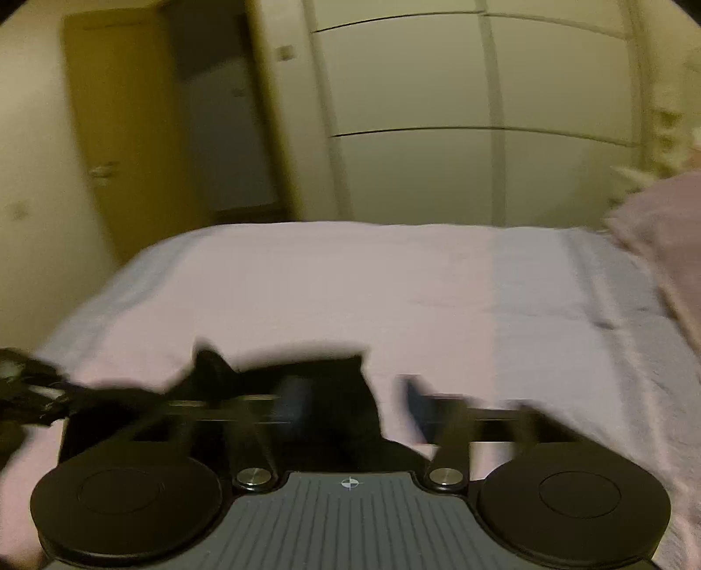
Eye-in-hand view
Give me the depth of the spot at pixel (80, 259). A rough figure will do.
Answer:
146 centimetres
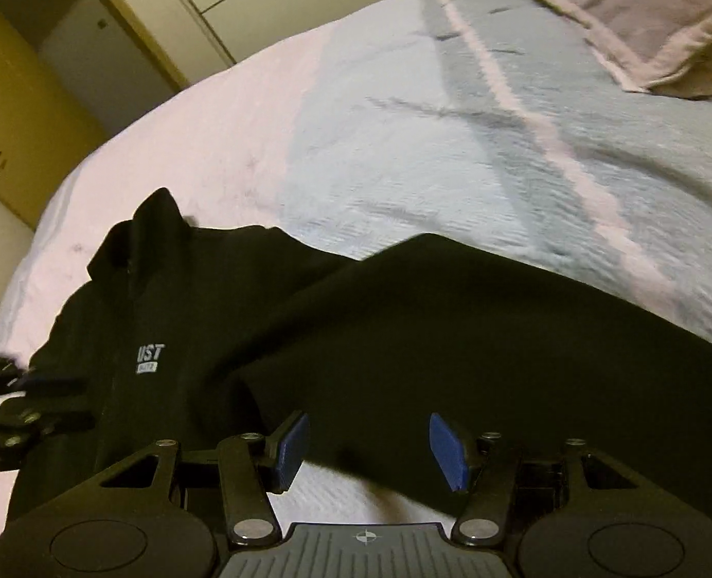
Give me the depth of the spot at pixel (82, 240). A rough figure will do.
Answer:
65 centimetres
